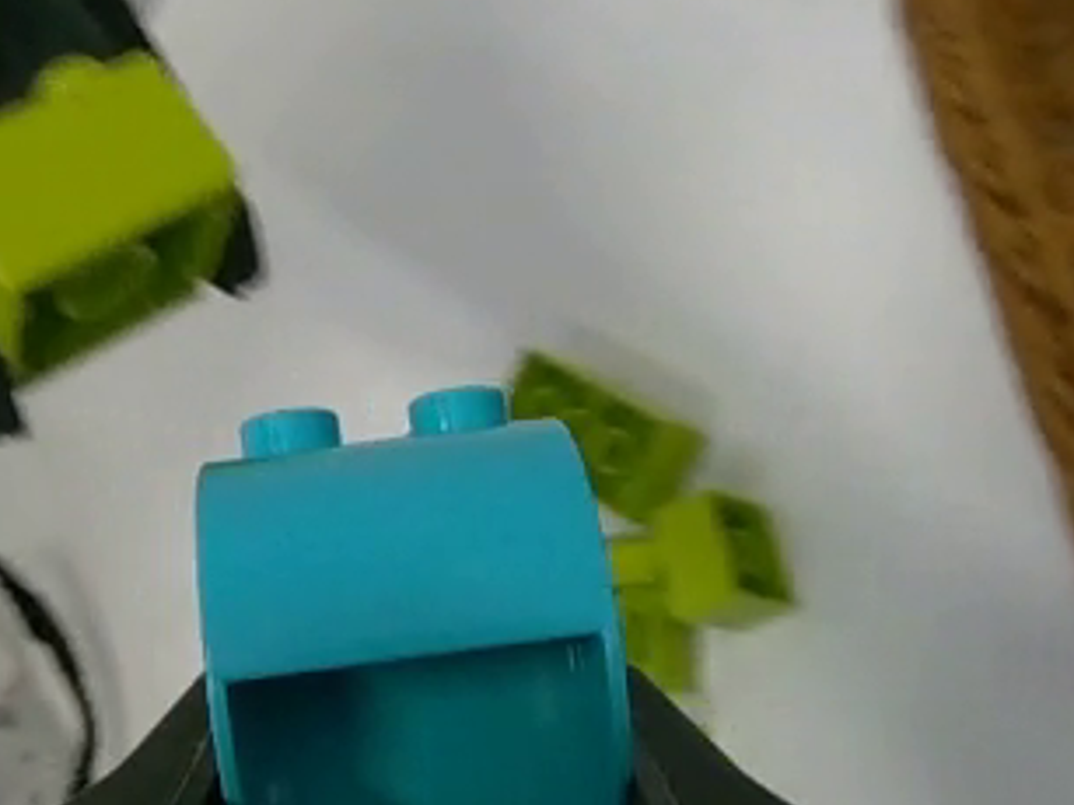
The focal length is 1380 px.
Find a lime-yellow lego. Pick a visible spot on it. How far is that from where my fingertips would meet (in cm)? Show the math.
Where the fingertips would meet: pixel (430, 693), depth ≈ 14.9 cm
Lime-yellow lego: pixel (85, 204), depth ≈ 15.7 cm
Forward = object depth - fingertip depth = 15.7 - 14.9 = 0.8 cm
Right of the fingertips ≈ -3.9 cm
Down from the fingertips ≈ -5.4 cm
Total distance = √(forward² + right² + down²) = √(0.8² + (-3.9)² + (-5.4)²) = 6.7 cm
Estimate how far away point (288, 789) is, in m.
0.11
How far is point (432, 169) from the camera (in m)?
0.50
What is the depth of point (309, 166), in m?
0.56
